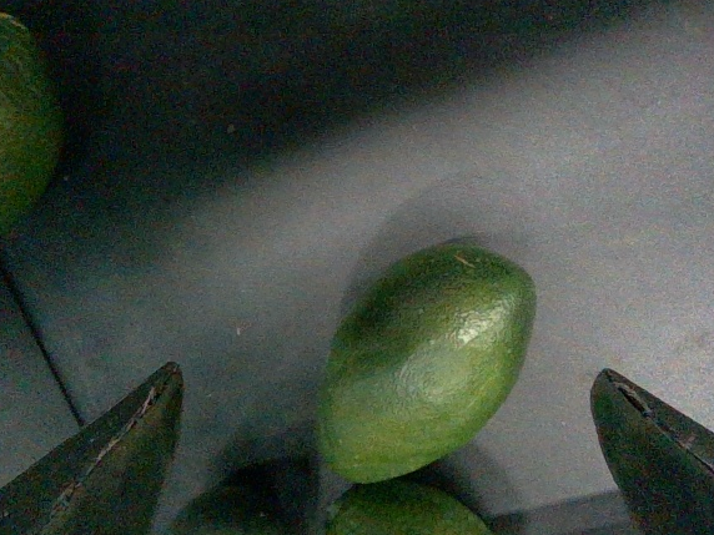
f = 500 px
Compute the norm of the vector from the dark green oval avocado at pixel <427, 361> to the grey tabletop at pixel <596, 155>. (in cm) 9.4
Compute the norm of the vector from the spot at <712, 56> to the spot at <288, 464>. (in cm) 21.2
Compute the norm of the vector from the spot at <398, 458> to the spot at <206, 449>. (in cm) 10.6
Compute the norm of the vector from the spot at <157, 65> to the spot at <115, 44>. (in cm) 1.9
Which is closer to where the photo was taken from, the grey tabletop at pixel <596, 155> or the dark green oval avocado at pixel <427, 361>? dark green oval avocado
